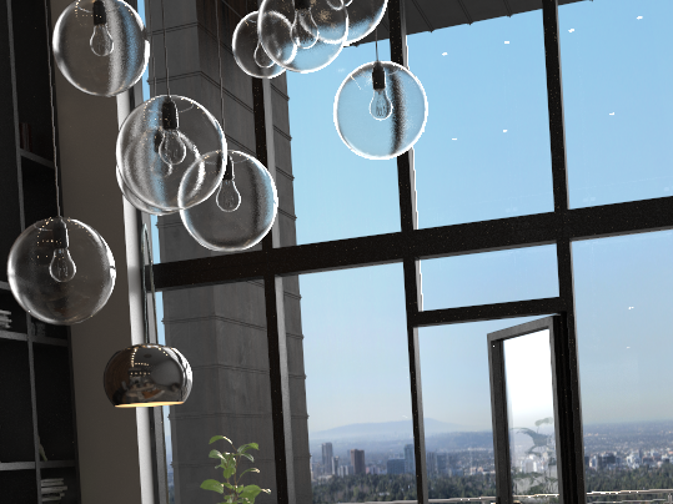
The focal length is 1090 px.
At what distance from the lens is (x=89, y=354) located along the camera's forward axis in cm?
671

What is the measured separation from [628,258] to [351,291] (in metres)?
1.57

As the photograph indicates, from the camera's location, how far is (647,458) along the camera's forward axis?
5902mm

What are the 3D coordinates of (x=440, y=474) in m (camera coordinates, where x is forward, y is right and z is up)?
(23.67, 2.29, -4.84)

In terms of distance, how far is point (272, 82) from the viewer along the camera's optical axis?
6.91m

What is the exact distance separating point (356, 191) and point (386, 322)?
0.80m

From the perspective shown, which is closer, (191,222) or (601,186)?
(191,222)

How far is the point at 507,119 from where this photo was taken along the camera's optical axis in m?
6.43

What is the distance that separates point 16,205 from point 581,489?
11.8 feet

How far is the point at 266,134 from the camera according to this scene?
676 centimetres

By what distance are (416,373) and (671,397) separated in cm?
138

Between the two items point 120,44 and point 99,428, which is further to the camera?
point 99,428

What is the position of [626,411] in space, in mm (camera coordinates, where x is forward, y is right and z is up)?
(5977, 1577, -864)

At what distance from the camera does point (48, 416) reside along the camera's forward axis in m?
6.70

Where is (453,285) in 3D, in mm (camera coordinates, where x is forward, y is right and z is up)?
(6372, 670, -196)

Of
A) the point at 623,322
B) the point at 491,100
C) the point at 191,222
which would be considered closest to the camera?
the point at 191,222

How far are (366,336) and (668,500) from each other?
76.0 inches

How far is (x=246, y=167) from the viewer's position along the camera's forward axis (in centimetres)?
261

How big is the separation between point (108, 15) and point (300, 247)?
389cm

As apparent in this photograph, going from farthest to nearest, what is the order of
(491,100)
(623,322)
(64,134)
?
1. (64,134)
2. (491,100)
3. (623,322)

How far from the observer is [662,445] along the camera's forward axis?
5.89 metres

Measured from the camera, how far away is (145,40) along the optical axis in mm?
2813

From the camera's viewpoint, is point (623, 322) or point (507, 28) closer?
point (623, 322)
